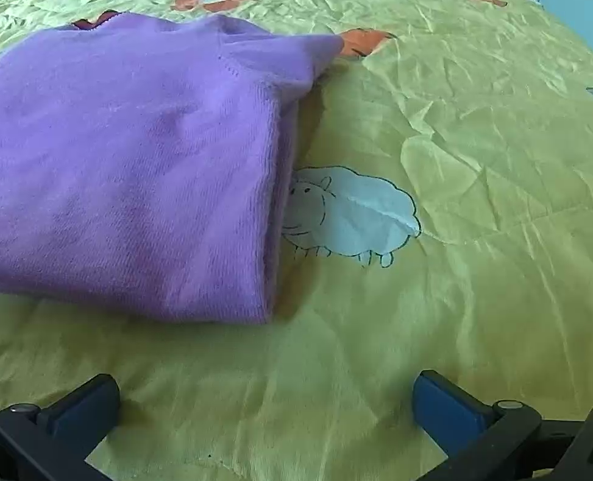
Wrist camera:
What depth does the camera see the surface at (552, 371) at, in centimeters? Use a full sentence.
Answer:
From the lens, the surface at (552, 371) is about 14.7 centimeters away.
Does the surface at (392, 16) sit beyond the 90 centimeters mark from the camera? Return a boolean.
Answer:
False
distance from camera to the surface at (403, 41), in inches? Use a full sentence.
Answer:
Along the camera's viewing axis, the surface at (403, 41) is 15.1 inches out.
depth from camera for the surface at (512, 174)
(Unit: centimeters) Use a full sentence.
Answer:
In this image, the depth of the surface at (512, 174) is roughly 23.7 centimeters.
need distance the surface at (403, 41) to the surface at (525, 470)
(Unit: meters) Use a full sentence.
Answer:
From the surface at (403, 41) to the surface at (525, 470) it is 0.387 meters.
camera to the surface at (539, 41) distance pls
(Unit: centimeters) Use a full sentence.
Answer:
The surface at (539, 41) appears at a camera distance of 44.8 centimeters.
